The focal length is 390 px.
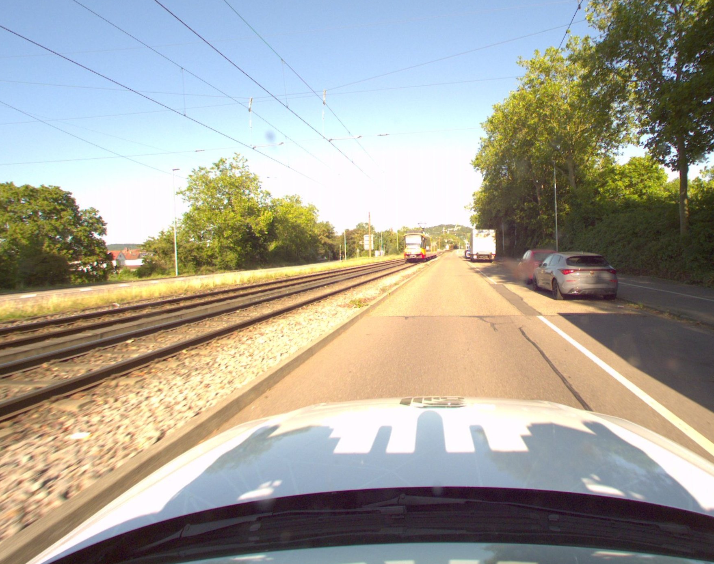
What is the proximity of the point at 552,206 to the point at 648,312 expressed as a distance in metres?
30.8

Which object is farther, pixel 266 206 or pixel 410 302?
pixel 266 206

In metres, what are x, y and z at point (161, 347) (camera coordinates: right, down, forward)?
(-2.67, 0.88, 6.26)

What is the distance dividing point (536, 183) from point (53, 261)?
44.8m

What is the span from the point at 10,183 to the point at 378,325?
4886 centimetres

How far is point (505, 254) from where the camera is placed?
58.7 meters

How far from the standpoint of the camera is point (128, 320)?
9874 millimetres

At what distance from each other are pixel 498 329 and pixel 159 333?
632 cm

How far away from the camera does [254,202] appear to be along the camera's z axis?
171ft

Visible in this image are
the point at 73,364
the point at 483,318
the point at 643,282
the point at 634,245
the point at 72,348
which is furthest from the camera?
the point at 634,245

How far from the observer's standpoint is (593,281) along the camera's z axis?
10124 mm

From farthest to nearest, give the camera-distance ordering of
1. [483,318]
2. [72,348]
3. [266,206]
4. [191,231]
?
[266,206] → [191,231] → [483,318] → [72,348]

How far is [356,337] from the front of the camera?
7.12 meters

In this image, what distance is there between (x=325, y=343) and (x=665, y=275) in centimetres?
1458

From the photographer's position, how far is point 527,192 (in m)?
37.3

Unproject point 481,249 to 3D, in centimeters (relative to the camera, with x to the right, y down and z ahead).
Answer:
(1436, -366, 4312)

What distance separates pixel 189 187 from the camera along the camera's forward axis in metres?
47.9

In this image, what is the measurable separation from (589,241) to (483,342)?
66.8ft

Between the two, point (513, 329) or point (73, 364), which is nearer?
point (73, 364)

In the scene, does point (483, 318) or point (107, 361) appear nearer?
point (107, 361)

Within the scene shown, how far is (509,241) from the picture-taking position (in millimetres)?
59762

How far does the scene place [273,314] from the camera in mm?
9394

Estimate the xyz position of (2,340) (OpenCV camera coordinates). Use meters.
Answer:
(-5.33, 0.84, 7.29)
